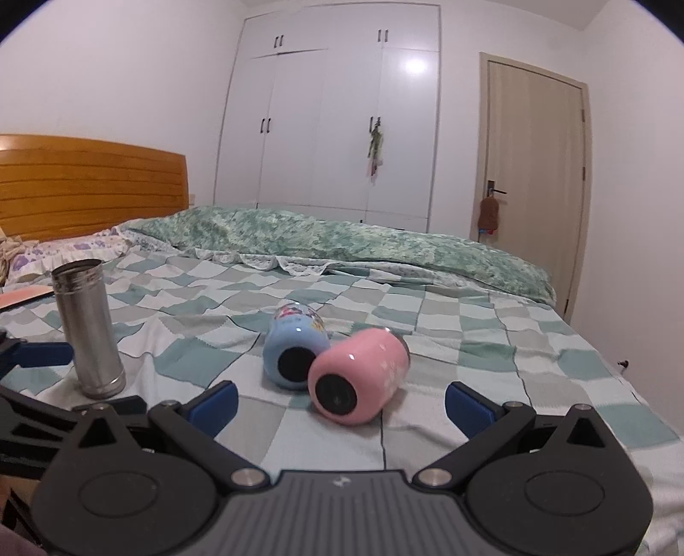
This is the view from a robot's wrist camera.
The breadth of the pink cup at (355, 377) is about 8 cm.
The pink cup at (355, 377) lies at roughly 29 cm from the camera.
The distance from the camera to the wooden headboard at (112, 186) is 129 cm.
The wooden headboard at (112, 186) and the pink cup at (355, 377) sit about 177 cm from each other.
